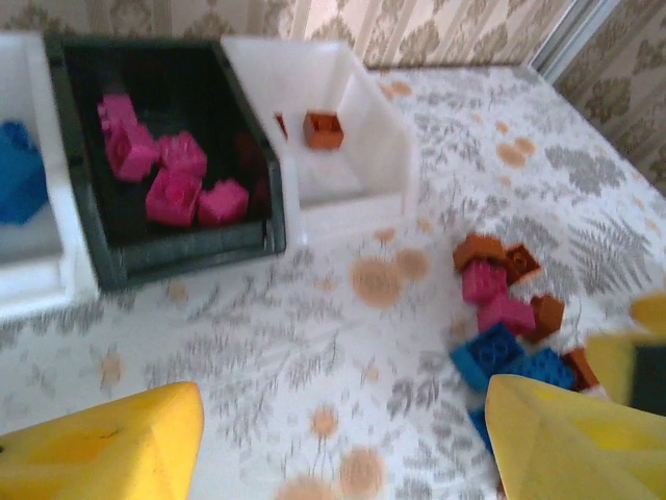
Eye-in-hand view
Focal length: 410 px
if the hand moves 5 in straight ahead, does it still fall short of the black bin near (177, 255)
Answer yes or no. yes
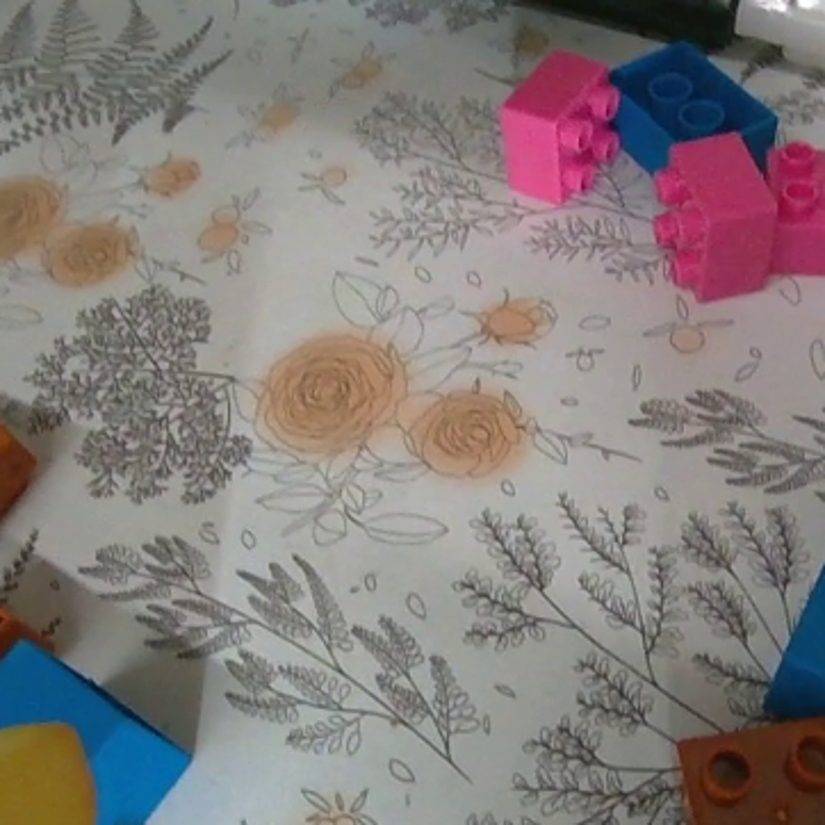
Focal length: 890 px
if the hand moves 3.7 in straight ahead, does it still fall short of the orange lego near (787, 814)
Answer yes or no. no
